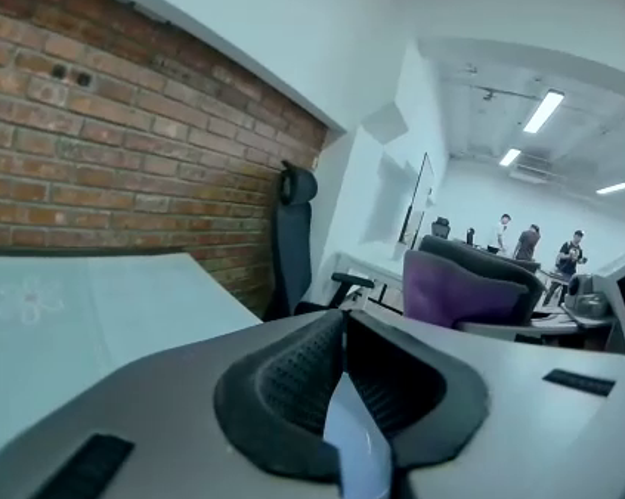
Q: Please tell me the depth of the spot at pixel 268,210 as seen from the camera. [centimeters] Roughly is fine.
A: Looks like 105 cm.
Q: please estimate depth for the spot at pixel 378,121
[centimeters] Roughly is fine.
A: It's about 106 cm away.
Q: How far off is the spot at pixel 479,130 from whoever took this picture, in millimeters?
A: 2954 mm.
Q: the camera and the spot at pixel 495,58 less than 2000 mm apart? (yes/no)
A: Yes.
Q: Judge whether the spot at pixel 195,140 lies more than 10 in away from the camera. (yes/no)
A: Yes.
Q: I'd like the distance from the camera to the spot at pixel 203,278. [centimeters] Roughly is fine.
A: I'd say 64 cm.
